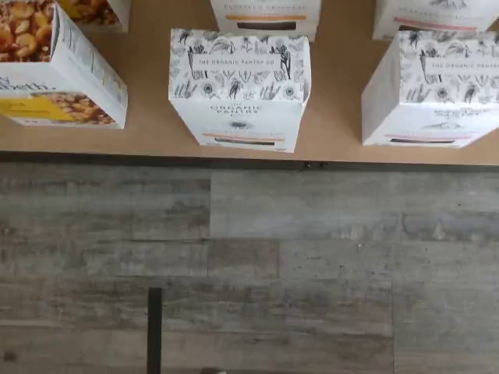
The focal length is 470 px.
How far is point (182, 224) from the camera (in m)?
0.653
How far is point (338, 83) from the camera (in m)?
0.596
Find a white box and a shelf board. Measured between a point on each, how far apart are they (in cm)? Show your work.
White box: at (240, 88), depth ≈ 40.7 cm
Shelf board: at (147, 136), depth ≈ 59.5 cm
Difference across the image ≈ 12.5 cm
Depth difference = 59.5 - 40.7 = 18.8 cm
Distance = √(difference across the image² + depth difference²) = √(12.5² + 18.8²) = 22.6 cm
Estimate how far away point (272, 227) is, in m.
0.647
